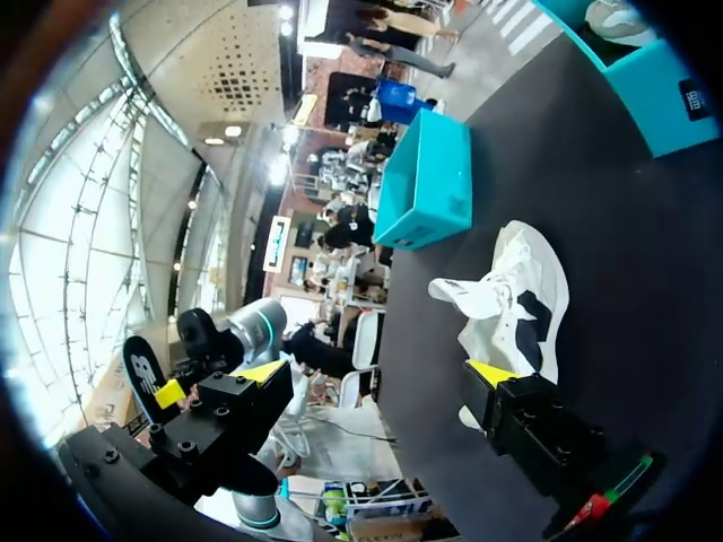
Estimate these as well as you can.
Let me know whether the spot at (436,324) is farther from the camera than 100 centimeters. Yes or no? No
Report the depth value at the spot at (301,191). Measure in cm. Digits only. 582.1
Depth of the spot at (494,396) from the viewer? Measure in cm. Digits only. 7.6
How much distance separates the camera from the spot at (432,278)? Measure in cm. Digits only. 64.7
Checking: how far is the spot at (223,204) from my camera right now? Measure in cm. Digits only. 520.1
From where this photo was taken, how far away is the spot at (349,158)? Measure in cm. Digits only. 412.7
